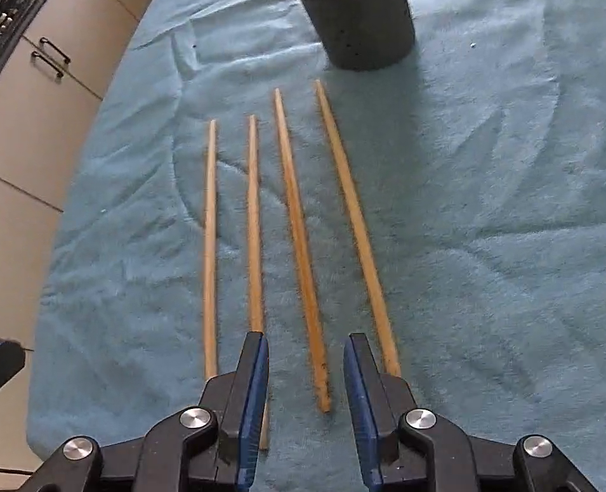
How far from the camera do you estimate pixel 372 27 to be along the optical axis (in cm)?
23.2

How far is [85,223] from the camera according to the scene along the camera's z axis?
335 mm

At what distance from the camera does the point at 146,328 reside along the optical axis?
26.7cm

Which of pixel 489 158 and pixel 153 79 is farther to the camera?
pixel 153 79

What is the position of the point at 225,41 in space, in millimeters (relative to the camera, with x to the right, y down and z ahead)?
(-79, -207, 351)

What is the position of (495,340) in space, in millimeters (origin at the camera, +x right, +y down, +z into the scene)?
(102, 50, 184)

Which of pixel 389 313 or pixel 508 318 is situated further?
pixel 389 313

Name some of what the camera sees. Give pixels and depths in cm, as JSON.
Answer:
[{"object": "blue-towelled table", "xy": [532, 186], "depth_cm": 20.2}, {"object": "dark cylindrical holder", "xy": [355, 2], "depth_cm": 21.1}]

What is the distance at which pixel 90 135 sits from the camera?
1.265ft

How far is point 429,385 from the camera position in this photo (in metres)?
0.189

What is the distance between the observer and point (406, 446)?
2.92 inches

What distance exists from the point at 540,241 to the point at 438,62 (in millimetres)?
151

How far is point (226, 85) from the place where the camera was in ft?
1.063

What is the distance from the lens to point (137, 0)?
3.808ft

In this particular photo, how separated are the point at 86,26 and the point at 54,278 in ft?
3.487

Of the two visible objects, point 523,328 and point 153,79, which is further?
point 153,79

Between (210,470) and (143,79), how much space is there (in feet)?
1.391

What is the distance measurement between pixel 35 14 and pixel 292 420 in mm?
1211
